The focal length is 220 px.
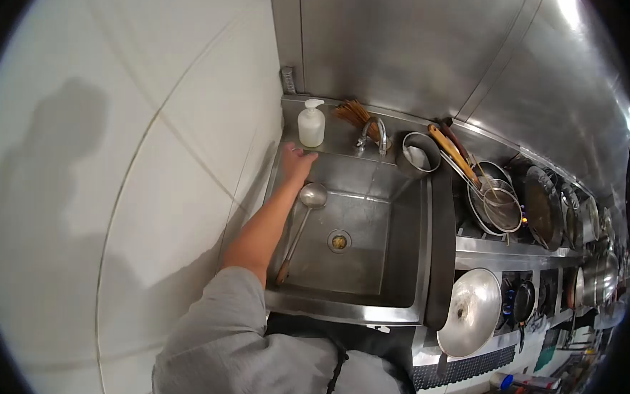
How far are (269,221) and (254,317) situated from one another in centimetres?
25.1

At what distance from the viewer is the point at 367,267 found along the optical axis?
985 mm

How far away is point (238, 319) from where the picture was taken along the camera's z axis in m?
0.208

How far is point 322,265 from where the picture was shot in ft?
3.200

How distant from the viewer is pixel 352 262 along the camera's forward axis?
998 millimetres

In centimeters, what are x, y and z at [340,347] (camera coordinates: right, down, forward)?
(3.8, 20.9, 25.3)

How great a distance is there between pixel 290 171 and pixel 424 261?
0.526m

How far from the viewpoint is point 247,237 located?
16.02 inches

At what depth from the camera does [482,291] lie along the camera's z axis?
59.5 cm

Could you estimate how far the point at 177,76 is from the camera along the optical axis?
20.4cm

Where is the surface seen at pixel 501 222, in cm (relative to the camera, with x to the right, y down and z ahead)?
(67.1, 9.2, 57.2)

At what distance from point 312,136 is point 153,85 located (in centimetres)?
58.4

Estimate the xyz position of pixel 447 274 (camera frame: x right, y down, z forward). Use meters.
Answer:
(0.394, 0.228, 0.537)

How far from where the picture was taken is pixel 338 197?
1105mm

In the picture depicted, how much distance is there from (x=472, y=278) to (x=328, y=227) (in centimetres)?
69.3

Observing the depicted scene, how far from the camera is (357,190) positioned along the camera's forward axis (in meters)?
1.107
